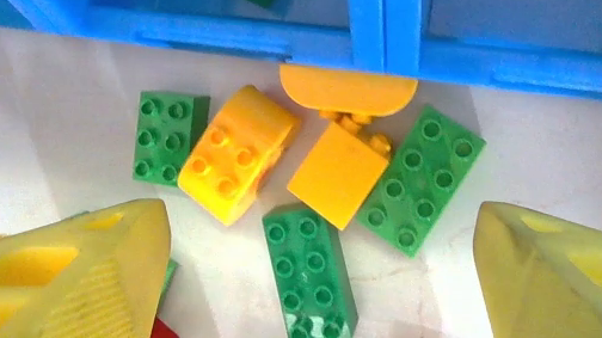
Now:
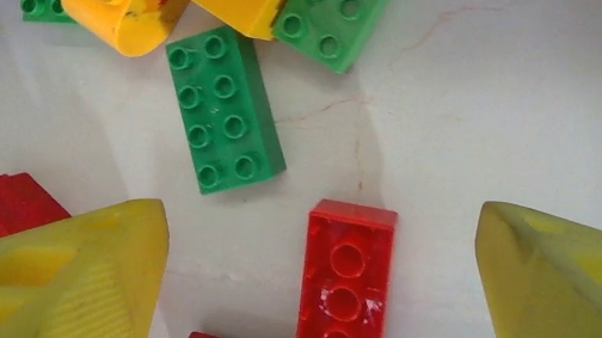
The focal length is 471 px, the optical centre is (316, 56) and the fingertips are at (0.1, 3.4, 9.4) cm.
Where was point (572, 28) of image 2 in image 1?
out of view
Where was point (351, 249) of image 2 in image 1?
out of view
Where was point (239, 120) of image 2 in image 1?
[327, 291]
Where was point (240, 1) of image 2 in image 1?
[335, 201]
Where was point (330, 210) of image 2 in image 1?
out of view
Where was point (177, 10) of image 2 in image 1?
[268, 179]
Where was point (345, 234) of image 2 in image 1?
out of view
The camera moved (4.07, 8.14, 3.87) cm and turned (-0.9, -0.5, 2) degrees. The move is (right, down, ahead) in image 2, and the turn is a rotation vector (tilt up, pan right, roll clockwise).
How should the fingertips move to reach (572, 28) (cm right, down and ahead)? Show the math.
Match in image 1: out of view, so can't triangulate
Estimated depth ≈ 17.3 cm
Right of the camera = (x - centre x) * depth / focal length = (572 - 316) * 17.3 / 471 = 9.4 cm
Down from the camera = (y - centre y) * depth / focal length = (28 - 56) * 17.3 / 471 = -1.0 cm
Offset = (right, down, depth) - fingertips = (9.4, -1.0, 17.3) - (0.1, 3.4, 9.4) = (9.3, -4.4, 7.9) cm
Between the fingers? no
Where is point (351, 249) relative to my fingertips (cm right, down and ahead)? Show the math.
Match in image 1: out of view, so can't triangulate
Estimated depth ≈ 17.1 cm
Right of the camera = (x - centre x) * depth / focal length = (351 - 316) * 17.1 / 471 = 1.3 cm
Down from the camera = (y - centre y) * depth / focal length = (249 - 56) * 17.1 / 471 = 7.0 cm
Offset = (right, down, depth) - fingertips = (1.3, 7.0, 17.1) - (0.1, 3.4, 9.4) = (1.2, 3.6, 7.7) cm
Between the fingers? no
